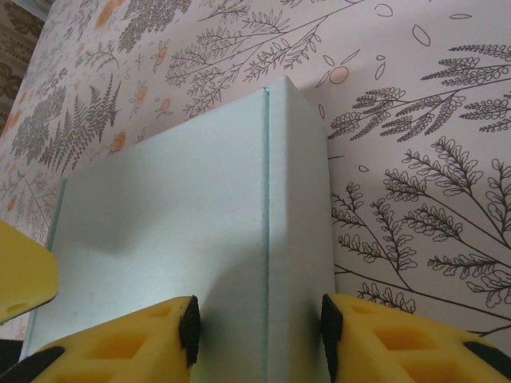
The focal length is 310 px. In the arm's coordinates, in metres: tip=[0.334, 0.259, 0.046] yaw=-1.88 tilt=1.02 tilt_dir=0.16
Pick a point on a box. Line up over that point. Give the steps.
Box: pixel (184, 239)
Going straight down, the gripper lands at: (261, 310)
Error right in the image ~ -0.027 m
Error up in the image ~ 0.024 m
Image right, in the arm's axes = (cos(yaw), sin(yaw)) = (cos(-1.88), sin(-1.88)) = (-0.304, -0.953)
Image up, in the arm's axes = (-sin(yaw), cos(yaw)) = (0.953, -0.304)
Move = error right * image right + error up * image up = -0.027 * (-0.304, -0.953) + 0.024 * (0.953, -0.304) = (0.031, 0.018) m
Goal = tip + move = (0.334, 0.259) + (0.031, 0.018) = (0.365, 0.277) m
Length of the move = sqrt(0.031**2 + 0.018**2) = 0.036 m
Lined up already (within 0.02 m)? 0.036 >= 0.02, so no
